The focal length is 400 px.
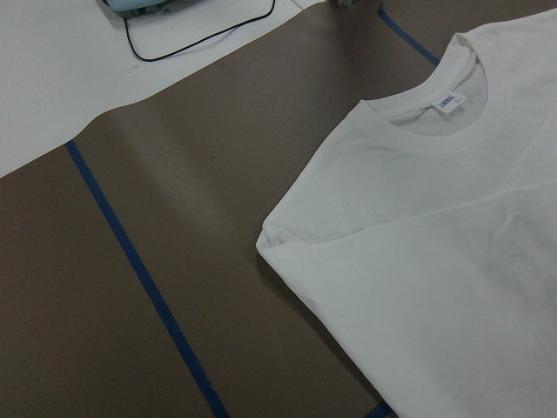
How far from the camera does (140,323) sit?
14.08 inches

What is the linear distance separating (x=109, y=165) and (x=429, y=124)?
0.344 meters

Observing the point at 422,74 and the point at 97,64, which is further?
the point at 97,64

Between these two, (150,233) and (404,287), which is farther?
(150,233)

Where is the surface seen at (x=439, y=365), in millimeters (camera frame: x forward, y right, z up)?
(328, 130, -125)

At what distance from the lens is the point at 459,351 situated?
331 mm

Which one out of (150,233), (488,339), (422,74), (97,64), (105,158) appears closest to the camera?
(488,339)

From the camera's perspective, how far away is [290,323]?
13.80 inches

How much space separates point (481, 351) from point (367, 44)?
0.357m

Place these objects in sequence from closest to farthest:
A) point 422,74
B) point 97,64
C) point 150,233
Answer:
point 150,233
point 422,74
point 97,64

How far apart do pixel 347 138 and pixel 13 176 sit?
0.360m

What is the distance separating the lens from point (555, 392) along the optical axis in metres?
0.313

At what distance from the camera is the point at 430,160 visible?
16.25 inches

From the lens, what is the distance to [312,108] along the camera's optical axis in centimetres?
45.1

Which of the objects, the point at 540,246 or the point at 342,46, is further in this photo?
the point at 342,46

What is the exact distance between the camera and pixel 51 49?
0.667 metres

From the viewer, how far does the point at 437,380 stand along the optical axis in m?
0.323

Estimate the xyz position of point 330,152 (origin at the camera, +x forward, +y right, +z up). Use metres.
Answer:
(0.423, 0.054, 0.061)

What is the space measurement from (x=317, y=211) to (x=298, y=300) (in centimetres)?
9.0

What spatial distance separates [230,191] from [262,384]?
18.4 cm

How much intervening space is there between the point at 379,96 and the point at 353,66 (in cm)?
5.2

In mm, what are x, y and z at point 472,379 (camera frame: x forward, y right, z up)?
(322, 154, -134)

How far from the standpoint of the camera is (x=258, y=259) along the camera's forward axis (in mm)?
379
